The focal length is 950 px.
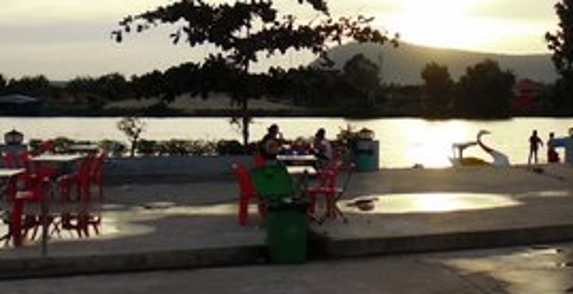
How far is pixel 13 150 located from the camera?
22710 mm

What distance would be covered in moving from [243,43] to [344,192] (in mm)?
8296

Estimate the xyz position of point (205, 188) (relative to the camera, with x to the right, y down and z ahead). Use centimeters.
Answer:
(-167, 86, 2028)

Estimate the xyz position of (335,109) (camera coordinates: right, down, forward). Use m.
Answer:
(1.47, -1.11, 28.42)

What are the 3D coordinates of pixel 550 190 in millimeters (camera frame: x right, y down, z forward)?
(5277, 890, 18594)

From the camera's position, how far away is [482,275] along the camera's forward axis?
386 inches

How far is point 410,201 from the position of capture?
16.9 m

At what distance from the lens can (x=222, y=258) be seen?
1115 centimetres

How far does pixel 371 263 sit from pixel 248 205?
4530 millimetres

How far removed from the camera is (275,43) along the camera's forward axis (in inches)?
1012

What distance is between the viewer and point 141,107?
2756 centimetres

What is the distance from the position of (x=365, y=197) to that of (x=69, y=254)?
7.91 meters

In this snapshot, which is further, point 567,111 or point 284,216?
point 567,111

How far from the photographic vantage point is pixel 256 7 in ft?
83.2

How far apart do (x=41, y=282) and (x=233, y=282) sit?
1.97m

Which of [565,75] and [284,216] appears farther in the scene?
[565,75]

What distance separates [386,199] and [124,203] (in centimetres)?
467

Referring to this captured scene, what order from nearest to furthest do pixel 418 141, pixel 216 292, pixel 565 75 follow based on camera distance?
1. pixel 216 292
2. pixel 565 75
3. pixel 418 141

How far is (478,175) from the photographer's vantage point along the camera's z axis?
74.1ft

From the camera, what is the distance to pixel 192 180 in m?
22.6

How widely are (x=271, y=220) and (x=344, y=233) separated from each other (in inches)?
66.5

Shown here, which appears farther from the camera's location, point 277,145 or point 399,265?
point 277,145

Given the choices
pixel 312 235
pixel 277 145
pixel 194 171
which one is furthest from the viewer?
pixel 194 171
